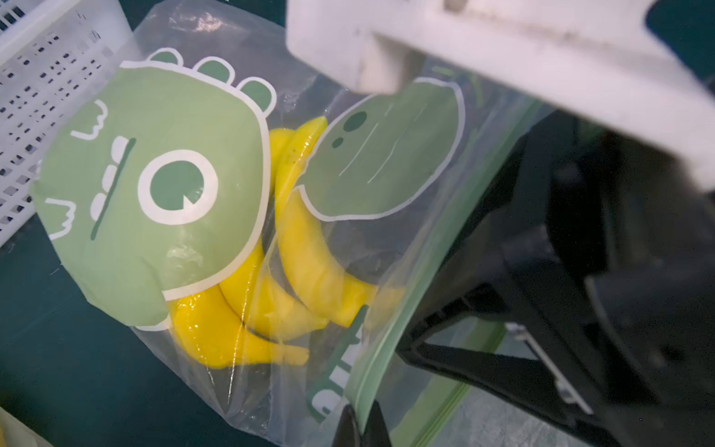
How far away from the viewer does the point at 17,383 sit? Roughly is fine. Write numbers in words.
Eight inches.

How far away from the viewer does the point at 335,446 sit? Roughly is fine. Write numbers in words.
Three inches.

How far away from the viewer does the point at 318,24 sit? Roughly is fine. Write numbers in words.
Three inches.

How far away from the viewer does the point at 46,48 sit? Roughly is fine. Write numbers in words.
Eight inches.

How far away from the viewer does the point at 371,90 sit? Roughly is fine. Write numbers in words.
Three inches.

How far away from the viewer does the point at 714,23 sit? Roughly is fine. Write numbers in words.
Ten inches.

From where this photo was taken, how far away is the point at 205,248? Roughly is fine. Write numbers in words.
Seven inches.

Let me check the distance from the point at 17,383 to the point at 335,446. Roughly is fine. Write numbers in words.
Eleven inches.

